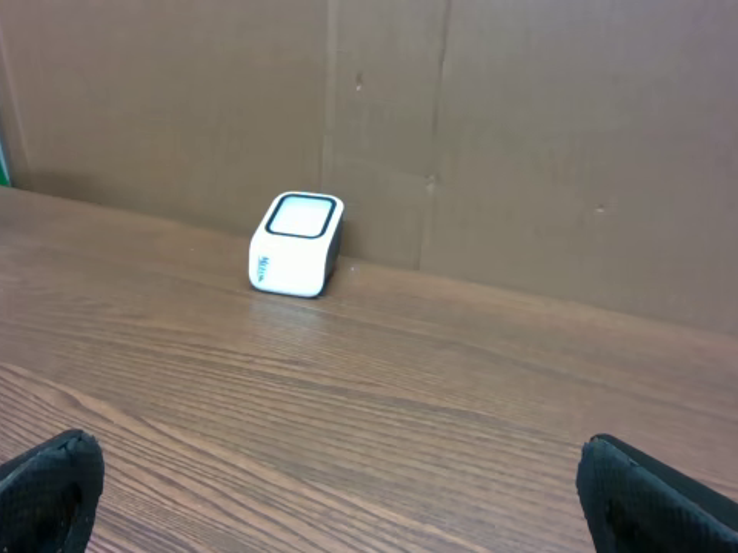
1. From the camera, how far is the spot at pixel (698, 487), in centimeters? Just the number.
7
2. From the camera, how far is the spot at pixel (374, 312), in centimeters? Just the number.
54
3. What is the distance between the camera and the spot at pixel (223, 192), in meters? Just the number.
0.74
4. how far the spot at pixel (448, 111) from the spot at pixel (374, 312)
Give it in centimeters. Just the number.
25
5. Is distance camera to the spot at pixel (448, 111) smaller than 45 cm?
no
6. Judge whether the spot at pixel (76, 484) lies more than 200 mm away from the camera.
no
